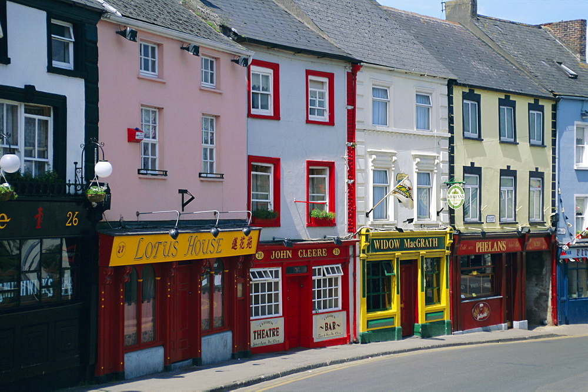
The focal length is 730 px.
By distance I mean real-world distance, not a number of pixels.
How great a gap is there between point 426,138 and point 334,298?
693 cm

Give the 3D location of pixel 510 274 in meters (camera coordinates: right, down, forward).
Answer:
(8.83, 3.20, 29.89)

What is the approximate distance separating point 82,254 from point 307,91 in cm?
950

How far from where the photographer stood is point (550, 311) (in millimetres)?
30812

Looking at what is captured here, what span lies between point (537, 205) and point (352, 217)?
11028 millimetres

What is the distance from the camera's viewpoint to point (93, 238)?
51.4ft

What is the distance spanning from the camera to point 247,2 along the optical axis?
23438 millimetres

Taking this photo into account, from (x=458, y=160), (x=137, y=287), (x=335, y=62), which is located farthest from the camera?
(x=458, y=160)

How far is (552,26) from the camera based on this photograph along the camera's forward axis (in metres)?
37.0

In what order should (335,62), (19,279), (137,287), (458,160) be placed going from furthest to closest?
(458,160), (335,62), (137,287), (19,279)

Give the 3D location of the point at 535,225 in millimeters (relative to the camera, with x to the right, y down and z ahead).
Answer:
(10037, 1223, 30422)

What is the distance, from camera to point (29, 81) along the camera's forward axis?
14492mm

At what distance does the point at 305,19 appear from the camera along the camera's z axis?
24.9 metres

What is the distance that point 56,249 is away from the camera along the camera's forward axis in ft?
49.6

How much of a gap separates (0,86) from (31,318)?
4.55 m

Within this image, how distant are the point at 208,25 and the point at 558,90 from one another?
17.5 meters

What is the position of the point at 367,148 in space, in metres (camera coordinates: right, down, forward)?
(2.41, -1.55, 24.09)

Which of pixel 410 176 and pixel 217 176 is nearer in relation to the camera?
pixel 217 176

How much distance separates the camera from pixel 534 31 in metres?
36.1

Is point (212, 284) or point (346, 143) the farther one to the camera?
point (346, 143)

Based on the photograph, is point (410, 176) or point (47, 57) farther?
point (410, 176)

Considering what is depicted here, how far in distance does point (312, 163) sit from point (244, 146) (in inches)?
119

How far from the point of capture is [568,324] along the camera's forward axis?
31109 millimetres
